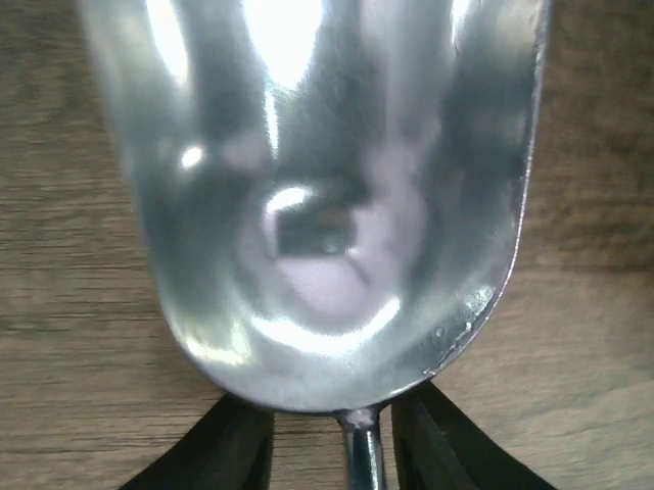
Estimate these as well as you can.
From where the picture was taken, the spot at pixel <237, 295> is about 0.074 m away.
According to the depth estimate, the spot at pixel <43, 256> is 0.094 m from the camera.
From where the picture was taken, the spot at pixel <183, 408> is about 0.103 m away.
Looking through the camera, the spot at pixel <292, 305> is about 0.075 m away.
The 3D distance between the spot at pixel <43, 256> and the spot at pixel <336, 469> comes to 0.092 m.
